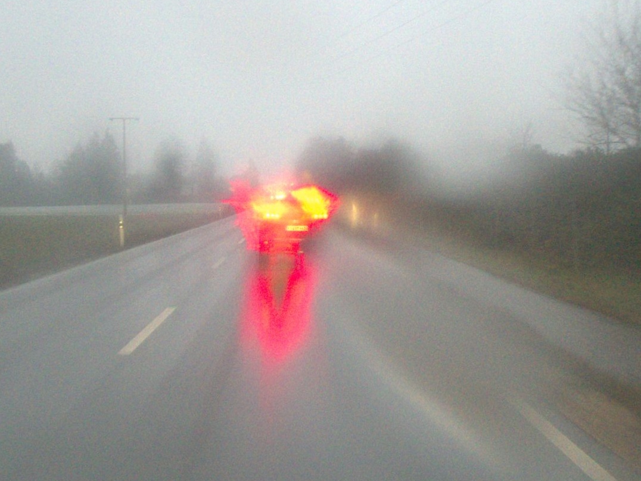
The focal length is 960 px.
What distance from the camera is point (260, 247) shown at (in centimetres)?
2144

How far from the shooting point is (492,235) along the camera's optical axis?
3450cm

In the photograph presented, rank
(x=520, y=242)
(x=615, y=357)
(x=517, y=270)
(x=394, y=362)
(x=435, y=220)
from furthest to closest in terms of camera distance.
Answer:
(x=435, y=220) > (x=520, y=242) > (x=517, y=270) > (x=615, y=357) > (x=394, y=362)

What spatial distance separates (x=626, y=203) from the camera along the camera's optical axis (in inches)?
880

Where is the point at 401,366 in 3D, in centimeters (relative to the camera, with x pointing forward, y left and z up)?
(895, -75, -111)

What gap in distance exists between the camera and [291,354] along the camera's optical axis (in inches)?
844

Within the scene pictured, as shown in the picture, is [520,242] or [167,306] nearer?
[167,306]

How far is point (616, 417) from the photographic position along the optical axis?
7.58 m

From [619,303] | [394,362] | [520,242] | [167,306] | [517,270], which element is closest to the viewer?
[394,362]

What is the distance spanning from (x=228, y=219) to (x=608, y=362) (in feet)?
43.2

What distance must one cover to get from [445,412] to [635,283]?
13516 millimetres

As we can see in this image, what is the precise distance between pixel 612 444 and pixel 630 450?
19cm

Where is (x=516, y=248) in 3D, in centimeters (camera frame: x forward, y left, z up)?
(3170, -643, -26)

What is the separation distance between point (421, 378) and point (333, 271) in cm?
1308

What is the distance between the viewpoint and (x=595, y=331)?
1344 cm

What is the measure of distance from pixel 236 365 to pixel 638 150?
67.3 ft

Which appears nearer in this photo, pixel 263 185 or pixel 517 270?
pixel 263 185

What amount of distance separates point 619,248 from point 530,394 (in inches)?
628

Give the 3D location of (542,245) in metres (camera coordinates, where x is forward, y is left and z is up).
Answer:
(30.00, -6.90, -0.15)

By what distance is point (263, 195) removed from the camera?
2150 cm

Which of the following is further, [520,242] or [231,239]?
[520,242]

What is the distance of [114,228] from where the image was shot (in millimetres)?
34205

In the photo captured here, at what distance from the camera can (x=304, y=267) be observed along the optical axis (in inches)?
848
